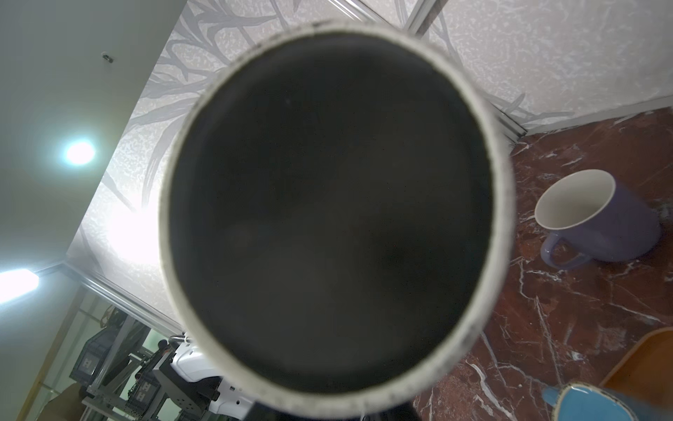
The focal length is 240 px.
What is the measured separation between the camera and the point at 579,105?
485mm

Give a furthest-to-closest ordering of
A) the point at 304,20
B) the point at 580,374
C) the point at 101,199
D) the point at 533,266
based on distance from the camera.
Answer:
the point at 101,199, the point at 304,20, the point at 533,266, the point at 580,374

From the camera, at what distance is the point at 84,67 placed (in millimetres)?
1545

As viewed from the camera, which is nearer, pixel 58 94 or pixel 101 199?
pixel 101 199

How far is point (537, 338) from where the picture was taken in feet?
1.112

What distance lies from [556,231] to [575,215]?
78 mm

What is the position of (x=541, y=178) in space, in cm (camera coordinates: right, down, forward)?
(44.0, -6.5, 48.5)

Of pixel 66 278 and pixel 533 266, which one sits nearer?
pixel 533 266

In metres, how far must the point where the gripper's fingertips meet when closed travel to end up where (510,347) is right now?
0.418

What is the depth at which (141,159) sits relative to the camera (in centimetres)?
69.4

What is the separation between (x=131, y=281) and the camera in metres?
0.745

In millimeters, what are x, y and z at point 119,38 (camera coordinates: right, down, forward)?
(-1354, -1064, 1542)

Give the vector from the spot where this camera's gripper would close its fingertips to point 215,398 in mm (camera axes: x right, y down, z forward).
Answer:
(-184, 237, 296)

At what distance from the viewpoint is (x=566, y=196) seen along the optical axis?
346mm

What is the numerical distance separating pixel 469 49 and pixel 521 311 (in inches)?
20.24

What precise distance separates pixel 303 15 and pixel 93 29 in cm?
174.7

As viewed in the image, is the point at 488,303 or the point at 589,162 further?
the point at 589,162

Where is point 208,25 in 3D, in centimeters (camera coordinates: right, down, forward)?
(-32.6, -47.7, 64.5)

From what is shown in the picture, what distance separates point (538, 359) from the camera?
326mm

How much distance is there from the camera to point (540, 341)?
335 mm

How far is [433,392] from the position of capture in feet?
1.451

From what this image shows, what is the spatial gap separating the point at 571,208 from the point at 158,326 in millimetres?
1030

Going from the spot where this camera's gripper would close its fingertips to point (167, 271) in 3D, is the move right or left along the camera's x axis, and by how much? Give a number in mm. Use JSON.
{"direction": "left", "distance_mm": 38}

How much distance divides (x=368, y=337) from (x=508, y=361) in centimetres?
43.3

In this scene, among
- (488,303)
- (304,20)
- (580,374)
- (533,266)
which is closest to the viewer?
(488,303)

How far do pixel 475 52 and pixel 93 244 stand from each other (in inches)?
45.42

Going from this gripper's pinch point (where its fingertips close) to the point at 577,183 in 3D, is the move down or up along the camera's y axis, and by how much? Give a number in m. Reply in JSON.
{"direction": "up", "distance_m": 0.089}
